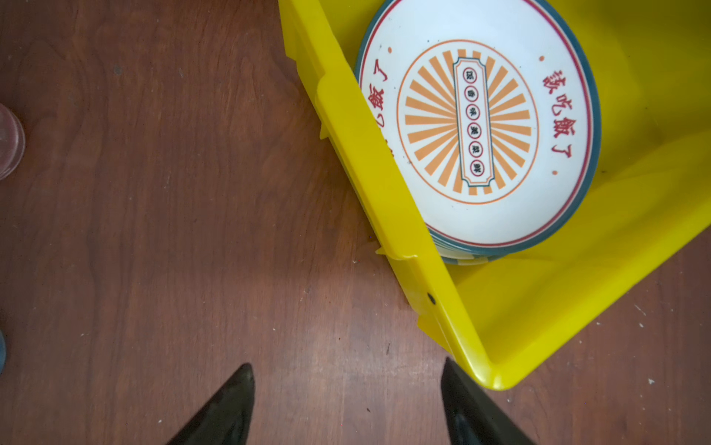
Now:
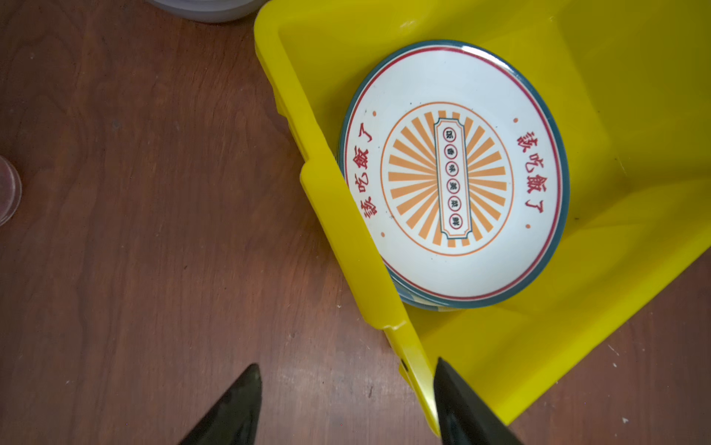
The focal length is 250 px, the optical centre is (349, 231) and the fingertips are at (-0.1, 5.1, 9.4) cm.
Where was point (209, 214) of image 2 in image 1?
[218, 166]
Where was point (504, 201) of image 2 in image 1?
[529, 147]
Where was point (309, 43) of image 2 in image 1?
out of view
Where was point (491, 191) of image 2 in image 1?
[514, 136]
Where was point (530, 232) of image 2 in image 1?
[557, 178]
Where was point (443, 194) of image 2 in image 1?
[464, 139]
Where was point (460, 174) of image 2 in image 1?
[482, 118]
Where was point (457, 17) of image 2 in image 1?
out of view
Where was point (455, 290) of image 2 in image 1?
[478, 237]
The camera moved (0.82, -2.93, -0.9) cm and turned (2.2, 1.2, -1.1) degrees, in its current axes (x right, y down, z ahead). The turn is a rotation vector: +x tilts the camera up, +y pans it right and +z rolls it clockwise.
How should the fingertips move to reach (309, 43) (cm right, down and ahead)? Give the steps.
In image 1: out of view, so can't triangulate
Depth by eye ~ 15.1 cm
Right of the camera ~ -2.5 cm
Down from the camera ~ -10.6 cm
From the fingertips = (right, down, depth) - fingertips = (-2.5, -10.6, 15.1) - (-0.1, 5.1, 9.4) = (-2.4, -15.7, 5.7) cm
Between the fingers? no
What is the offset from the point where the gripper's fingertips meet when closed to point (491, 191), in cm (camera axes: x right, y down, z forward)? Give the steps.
In image 1: (514, 136)
Lens distortion: small, but non-square pixels can throw off triangulation
Depth by eye ~ 22.0 cm
Right of the camera ~ 12.5 cm
Down from the camera ~ -3.3 cm
From the fingertips = (right, down, depth) - fingertips = (12.5, -3.3, 22.0) - (-0.1, 5.1, 9.4) = (12.6, -8.4, 12.6) cm
Between the fingers? no
